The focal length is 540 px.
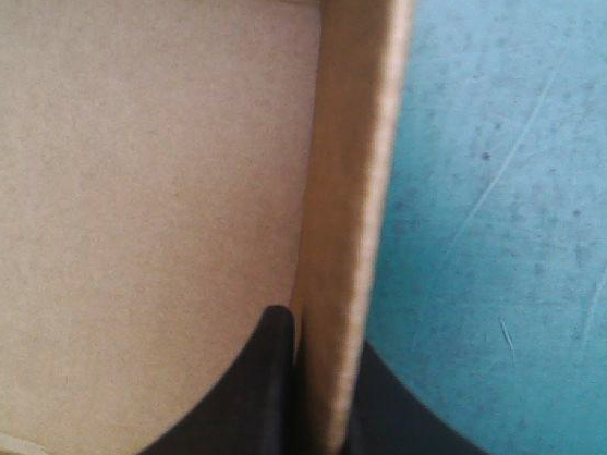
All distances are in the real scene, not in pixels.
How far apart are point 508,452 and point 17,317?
0.170 meters

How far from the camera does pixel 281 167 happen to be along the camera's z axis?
0.549ft

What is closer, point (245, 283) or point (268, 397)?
point (268, 397)

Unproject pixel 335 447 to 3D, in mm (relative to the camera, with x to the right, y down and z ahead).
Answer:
(4, 30, 75)

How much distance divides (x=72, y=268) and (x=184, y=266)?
0.129 feet

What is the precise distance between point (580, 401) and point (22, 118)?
0.199 meters

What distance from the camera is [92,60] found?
16.9cm

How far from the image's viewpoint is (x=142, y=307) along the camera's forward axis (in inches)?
7.18

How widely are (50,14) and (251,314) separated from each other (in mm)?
115

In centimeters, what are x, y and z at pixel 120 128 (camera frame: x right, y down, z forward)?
(-5.9, -3.2, 17.2)

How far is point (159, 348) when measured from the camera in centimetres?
18.4

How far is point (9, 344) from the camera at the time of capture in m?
0.191

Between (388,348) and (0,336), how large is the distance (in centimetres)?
13.4

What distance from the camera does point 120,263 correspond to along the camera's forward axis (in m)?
0.180

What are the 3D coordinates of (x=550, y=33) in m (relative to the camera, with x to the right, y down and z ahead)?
(0.071, -0.056, 0.154)

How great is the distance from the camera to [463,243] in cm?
16.8

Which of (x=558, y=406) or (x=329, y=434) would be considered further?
(x=558, y=406)

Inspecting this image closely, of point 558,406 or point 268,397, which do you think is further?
point 558,406

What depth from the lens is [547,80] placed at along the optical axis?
15.6 centimetres

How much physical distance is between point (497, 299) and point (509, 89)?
0.064m

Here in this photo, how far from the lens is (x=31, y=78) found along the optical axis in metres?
0.173
